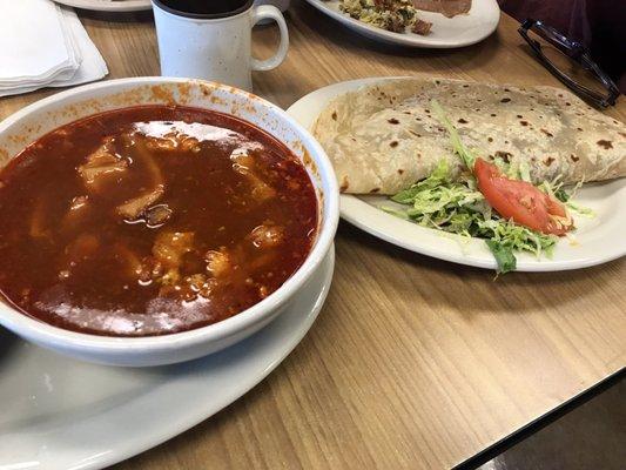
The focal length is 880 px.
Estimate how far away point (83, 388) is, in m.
0.48
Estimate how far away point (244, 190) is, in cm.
53.5
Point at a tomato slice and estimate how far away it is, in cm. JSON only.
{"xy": [520, 201], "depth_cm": 62.0}
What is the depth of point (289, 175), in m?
0.54
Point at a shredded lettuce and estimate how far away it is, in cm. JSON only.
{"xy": [475, 208], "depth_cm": 62.2}
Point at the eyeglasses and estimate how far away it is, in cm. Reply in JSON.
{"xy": [570, 62], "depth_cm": 82.6}
